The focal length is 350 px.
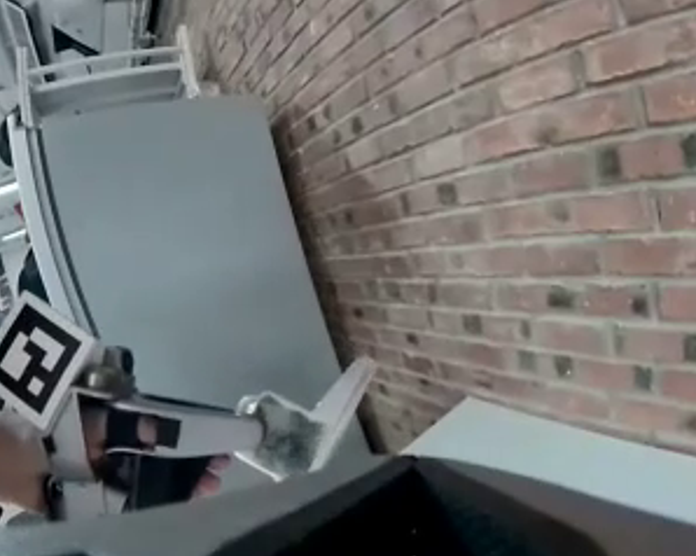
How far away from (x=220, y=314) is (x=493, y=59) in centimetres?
70.8

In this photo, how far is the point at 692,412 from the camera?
0.304 meters

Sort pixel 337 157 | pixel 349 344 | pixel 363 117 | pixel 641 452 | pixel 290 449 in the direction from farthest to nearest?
pixel 349 344, pixel 337 157, pixel 363 117, pixel 641 452, pixel 290 449

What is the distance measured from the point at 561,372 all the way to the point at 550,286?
146 mm

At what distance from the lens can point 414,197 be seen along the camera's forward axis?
61.3 centimetres

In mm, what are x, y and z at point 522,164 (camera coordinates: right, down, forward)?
(229, -157, 425)

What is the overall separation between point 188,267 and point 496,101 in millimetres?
661

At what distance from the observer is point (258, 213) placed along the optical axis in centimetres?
82.7

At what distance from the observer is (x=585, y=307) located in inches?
16.01

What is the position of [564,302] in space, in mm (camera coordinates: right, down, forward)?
(301, 34, 433)

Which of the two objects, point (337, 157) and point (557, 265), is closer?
point (557, 265)

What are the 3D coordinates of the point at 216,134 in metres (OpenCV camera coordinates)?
(-0.303, -0.318, 0.769)

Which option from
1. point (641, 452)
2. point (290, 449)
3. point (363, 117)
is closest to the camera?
point (290, 449)

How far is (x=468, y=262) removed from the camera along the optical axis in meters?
0.559

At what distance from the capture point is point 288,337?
2.843 feet

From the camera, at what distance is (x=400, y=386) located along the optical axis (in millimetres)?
858

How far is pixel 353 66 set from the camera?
63.0 centimetres

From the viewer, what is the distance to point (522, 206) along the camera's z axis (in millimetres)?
445

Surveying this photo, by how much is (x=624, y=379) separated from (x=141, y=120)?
98.7 cm

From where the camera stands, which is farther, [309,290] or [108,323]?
[309,290]

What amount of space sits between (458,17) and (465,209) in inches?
11.35

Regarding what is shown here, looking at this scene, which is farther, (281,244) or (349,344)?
(349,344)

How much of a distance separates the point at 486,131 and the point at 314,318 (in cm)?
61.7
